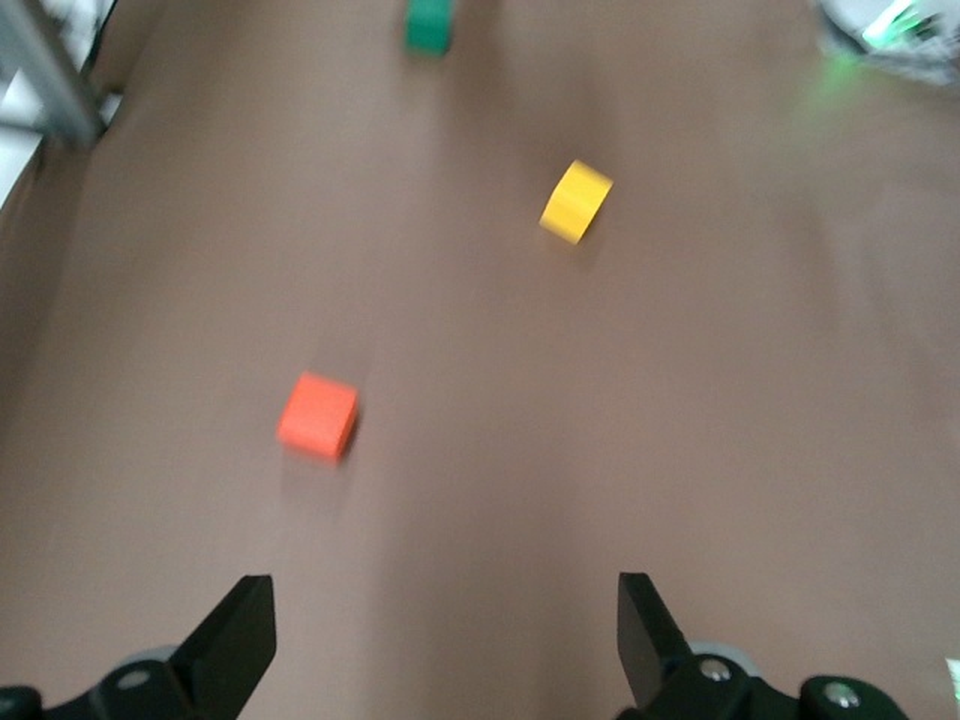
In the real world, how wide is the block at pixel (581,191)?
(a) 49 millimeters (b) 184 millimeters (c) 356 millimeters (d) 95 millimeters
(a)

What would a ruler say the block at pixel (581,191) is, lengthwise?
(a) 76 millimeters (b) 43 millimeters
(a)

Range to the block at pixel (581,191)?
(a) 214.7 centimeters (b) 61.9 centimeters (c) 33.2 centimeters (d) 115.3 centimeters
(b)

